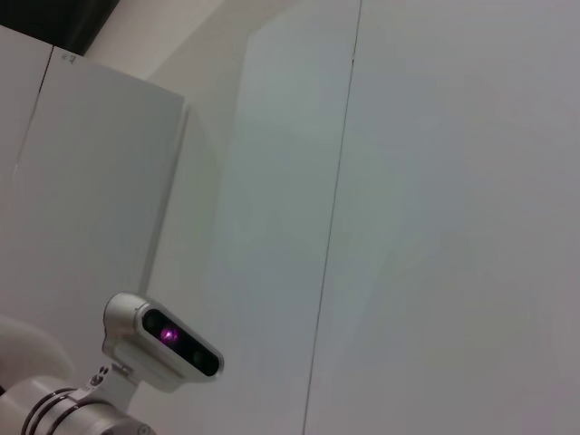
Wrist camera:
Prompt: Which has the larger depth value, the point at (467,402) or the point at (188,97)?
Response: the point at (188,97)

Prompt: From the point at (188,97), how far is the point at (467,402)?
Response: 116.3 cm

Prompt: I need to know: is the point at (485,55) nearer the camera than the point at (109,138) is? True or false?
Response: true

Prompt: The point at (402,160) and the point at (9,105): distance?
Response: 104.2 cm

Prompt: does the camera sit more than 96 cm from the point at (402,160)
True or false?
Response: false

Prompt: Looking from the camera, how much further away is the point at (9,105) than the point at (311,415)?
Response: 59.5 cm

